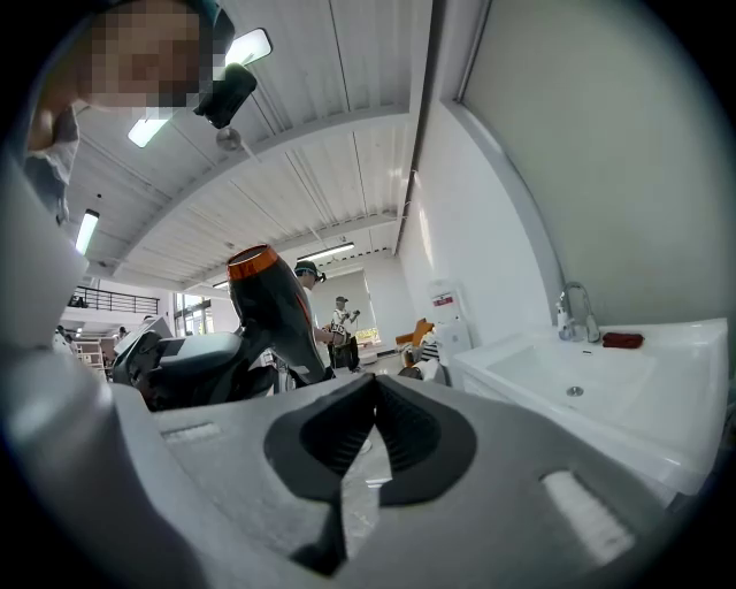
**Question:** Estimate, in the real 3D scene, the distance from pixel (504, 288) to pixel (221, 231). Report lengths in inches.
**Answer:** around 143.5 inches

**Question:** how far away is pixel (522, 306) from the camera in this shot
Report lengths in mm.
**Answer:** around 851 millimeters

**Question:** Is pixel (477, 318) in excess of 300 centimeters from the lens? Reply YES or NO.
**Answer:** NO

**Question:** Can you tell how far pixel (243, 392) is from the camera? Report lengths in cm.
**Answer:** around 12.6 centimeters

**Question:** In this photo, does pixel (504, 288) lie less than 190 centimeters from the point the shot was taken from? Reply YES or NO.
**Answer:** YES

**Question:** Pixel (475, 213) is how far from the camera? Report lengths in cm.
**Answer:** around 111.0 centimeters

